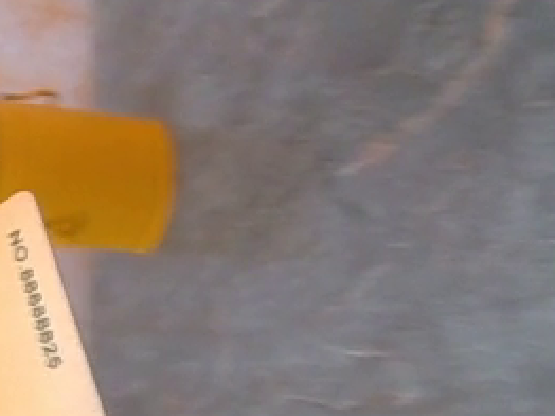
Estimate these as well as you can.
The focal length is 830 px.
Query: What is the depth value of pixel (329,228)? Round it. Tell me briefly.
Result: Somewhere near 37 cm.
Query: How far off is pixel (140,58) from whoever took this picture? Round it. Tell me briefly.
Result: Roughly 60 cm from the viewpoint.
Query: Estimate depth: pixel (395,175). Round it. Tell me briefly.
Result: The camera is 34 cm from pixel (395,175).
Query: Which is closer to the camera if you compare pixel (151,351) and pixel (515,132)? Tell me briefly.
Result: Pixel (515,132) is closer to the camera.
Query: Along the viewing direction, how far away is pixel (187,226)? Round it. Tell me briefly.
Result: Pixel (187,226) sits about 51 cm away.
Query: Let me check the distance from pixel (395,175) to pixel (515,132). Round it. Tell me briefly.
Result: Estimated: 6 cm.
